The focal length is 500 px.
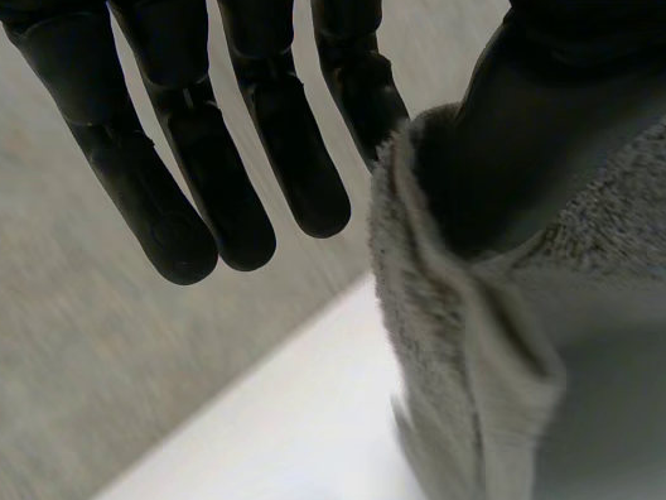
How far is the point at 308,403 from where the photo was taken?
51.1cm

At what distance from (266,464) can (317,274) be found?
1.135 feet

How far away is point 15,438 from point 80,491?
0.105 meters

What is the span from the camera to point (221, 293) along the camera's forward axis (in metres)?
0.688

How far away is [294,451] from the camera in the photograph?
1.496 feet

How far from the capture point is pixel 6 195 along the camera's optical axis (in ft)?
1.856

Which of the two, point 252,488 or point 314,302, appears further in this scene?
point 314,302

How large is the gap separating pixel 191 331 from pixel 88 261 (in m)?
0.158

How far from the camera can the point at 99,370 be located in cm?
61.5

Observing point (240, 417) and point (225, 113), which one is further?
point (225, 113)

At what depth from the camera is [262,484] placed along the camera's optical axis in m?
0.435

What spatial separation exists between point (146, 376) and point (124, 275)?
0.450 ft

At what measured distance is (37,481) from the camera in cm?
58.3

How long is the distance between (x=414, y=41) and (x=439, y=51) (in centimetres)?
5.4

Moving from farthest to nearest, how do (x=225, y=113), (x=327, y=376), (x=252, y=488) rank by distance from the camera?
(x=225, y=113) → (x=327, y=376) → (x=252, y=488)

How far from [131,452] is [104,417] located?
0.198 feet

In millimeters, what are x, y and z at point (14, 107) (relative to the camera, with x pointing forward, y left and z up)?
(568, 366, 163)

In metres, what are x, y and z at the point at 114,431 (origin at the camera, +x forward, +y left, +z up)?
(0.624, 0.284, -0.235)

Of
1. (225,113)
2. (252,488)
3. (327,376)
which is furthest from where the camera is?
(225,113)

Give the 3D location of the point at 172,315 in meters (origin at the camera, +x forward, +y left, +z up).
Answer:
(0.657, 0.216, -0.088)

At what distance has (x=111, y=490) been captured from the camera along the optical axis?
0.538 metres

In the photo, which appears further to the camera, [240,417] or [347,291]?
[347,291]

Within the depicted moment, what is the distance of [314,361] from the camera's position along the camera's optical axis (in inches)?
22.70
